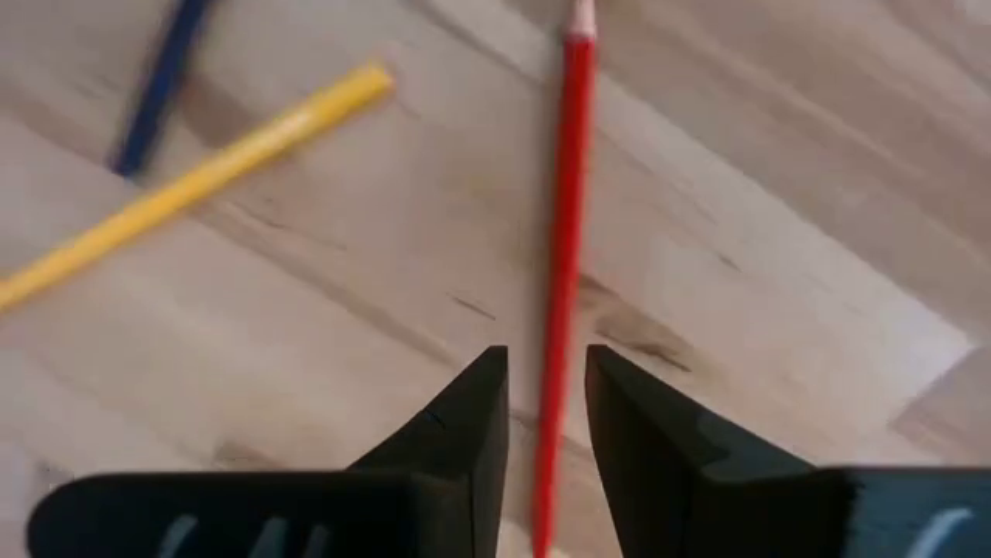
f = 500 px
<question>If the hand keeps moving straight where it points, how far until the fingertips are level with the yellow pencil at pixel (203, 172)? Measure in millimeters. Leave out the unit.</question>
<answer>45</answer>
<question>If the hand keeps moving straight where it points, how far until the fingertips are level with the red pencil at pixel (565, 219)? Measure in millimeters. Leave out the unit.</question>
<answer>35</answer>
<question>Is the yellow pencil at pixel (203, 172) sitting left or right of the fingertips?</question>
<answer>left</answer>
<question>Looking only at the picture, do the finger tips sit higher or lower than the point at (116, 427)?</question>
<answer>Higher.</answer>
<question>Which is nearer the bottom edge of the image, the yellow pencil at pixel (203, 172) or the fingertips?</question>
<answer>The fingertips.</answer>
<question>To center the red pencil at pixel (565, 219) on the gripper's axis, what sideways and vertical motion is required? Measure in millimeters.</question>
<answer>6 right, 24 up</answer>
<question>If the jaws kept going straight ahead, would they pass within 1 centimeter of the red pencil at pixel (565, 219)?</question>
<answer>Nope.</answer>
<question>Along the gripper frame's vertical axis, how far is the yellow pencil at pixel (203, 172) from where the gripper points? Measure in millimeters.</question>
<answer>35 up</answer>
